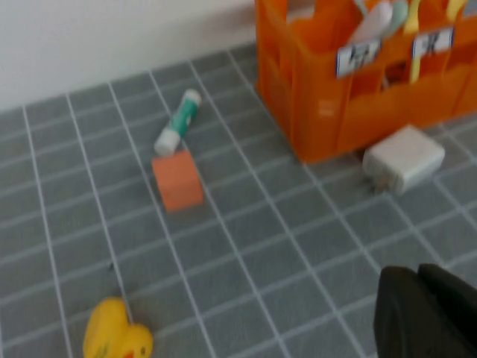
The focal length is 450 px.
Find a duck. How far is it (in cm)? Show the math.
Location: (112, 337)
Opposite edges: (86, 327), (146, 327)
Size in the image = 146 - 86 = 60 px
True size ≈ 4.3 cm
Distance = focal length * true size / size in the image = 450 * 4.3 / 60 = 32.2 cm
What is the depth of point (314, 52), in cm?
43.3
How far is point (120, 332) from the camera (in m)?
0.321
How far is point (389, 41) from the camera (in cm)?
34.5
